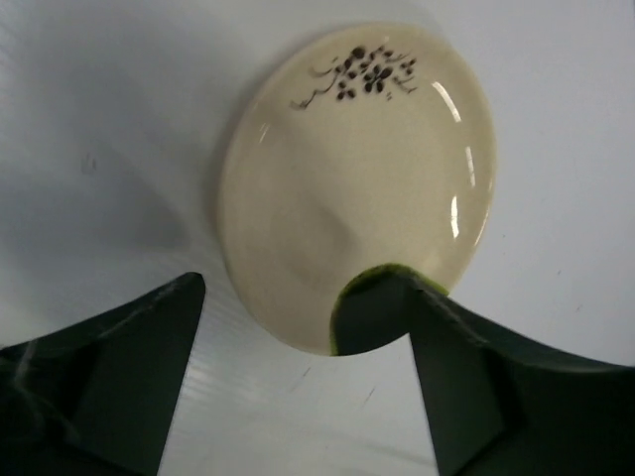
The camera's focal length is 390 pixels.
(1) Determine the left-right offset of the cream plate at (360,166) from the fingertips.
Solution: 1.0 in right
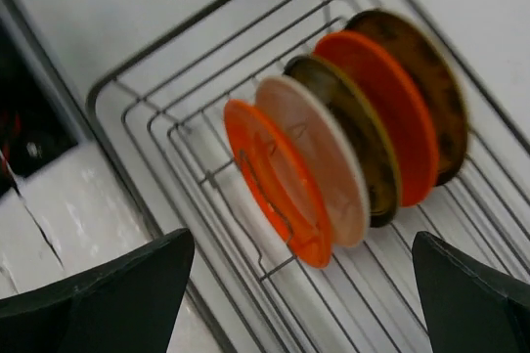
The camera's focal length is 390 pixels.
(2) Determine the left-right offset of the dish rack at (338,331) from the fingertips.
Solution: 1.1 in right
